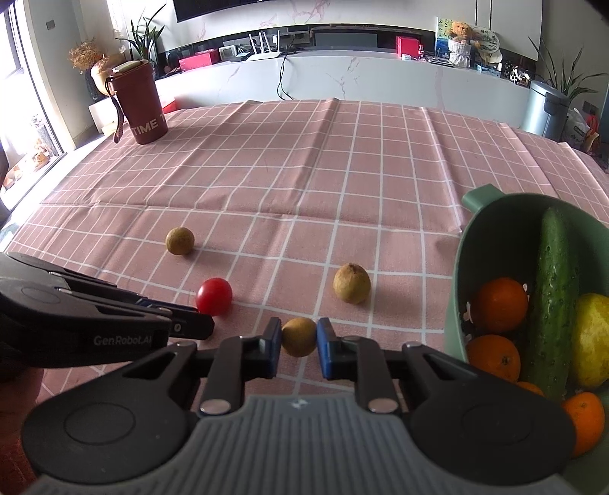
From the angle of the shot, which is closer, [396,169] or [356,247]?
[356,247]

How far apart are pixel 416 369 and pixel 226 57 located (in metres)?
2.09

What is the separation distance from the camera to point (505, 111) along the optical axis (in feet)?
3.95

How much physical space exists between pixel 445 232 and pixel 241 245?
182mm

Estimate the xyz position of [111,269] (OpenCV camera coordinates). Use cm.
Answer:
(-19.4, 1.3, 24.7)

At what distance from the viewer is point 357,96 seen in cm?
142.5

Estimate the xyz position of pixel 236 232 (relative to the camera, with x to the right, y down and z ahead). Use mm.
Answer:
(-59, -23, 260)

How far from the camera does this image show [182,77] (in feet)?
4.89

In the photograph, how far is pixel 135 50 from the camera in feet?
4.83

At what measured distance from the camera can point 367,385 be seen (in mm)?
64

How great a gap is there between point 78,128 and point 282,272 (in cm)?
281.9

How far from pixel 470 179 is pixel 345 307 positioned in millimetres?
232

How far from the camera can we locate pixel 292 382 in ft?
0.55

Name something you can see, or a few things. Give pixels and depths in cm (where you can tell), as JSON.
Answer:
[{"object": "small tan longan", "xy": [299, 337], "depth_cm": 12.7}, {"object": "grey bin", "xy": [544, 110]}, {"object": "white counter", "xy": [343, 76], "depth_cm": 135.6}, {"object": "yellow fruit", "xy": [592, 339]}, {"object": "brown cup marked TIME", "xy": [142, 103], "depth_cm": 39.7}, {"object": "green bowl", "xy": [459, 263], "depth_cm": 11.6}]

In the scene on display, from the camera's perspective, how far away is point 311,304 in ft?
0.67

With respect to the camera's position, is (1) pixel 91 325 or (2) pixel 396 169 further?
(2) pixel 396 169

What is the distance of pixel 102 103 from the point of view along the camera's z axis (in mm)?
1648

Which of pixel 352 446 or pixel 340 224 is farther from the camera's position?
pixel 340 224
